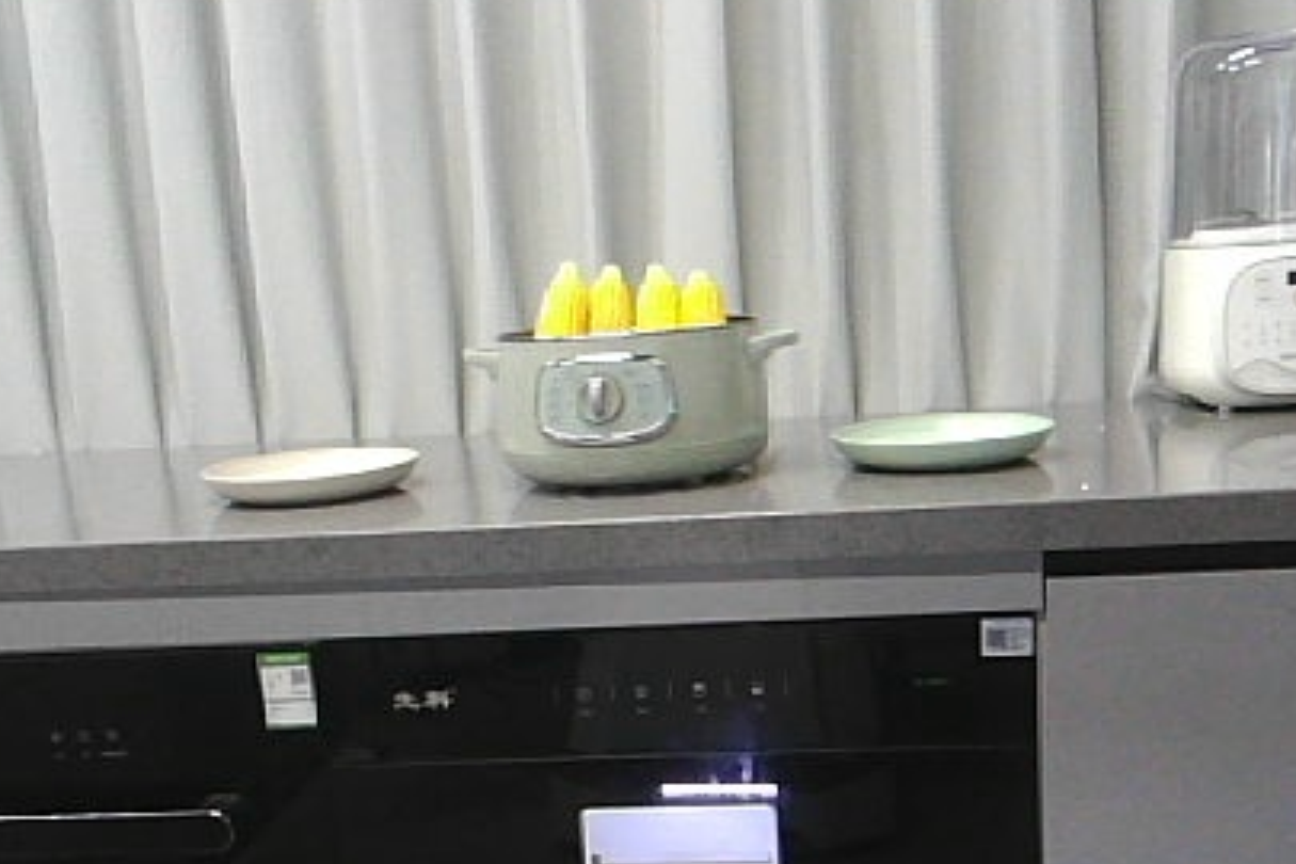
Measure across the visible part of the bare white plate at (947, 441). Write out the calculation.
Actual span: about 17.9 cm
Edges: (833, 441), (1044, 441)
Span in pixels = 1044 - 833 = 211 px
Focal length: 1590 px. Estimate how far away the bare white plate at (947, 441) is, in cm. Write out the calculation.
Distance from the camera = focal length * actual span / span in pixels = 1590 * 17.9 / 211 = 134.9 cm
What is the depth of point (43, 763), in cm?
137.2
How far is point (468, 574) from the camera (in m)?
1.27
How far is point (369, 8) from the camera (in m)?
1.76
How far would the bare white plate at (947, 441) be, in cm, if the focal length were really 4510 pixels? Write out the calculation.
Distance from the camera = focal length * actual span / span in pixels = 4510 * 17.9 / 211 = 382.6 cm
